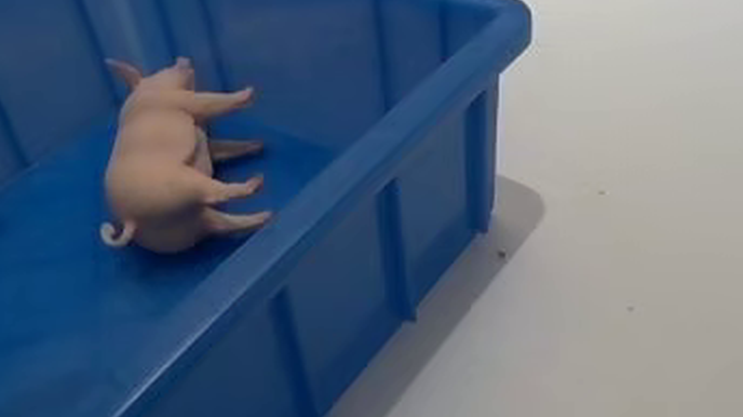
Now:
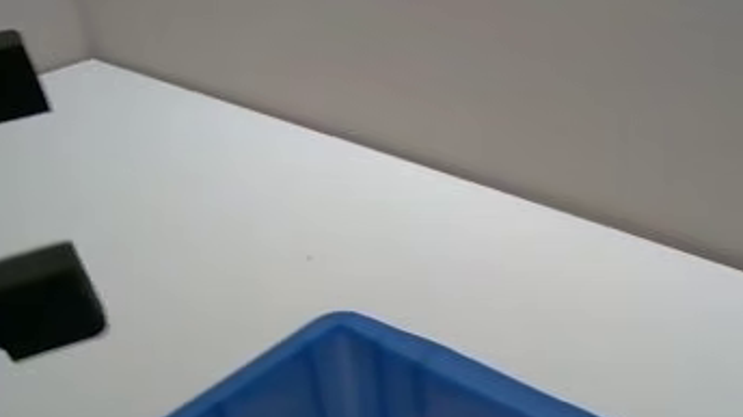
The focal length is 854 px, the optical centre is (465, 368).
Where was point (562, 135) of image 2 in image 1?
out of view
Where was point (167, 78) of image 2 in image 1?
out of view
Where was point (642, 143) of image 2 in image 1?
out of view
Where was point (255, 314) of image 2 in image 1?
out of view
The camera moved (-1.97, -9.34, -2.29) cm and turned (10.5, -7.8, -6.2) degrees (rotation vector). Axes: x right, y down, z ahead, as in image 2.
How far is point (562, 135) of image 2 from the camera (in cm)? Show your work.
Same point in image 1: out of view, so can't triangulate
Depth ≈ 55.4 cm
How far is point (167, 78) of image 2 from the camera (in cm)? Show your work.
Same point in image 1: out of view, so can't triangulate
Depth ≈ 80.6 cm
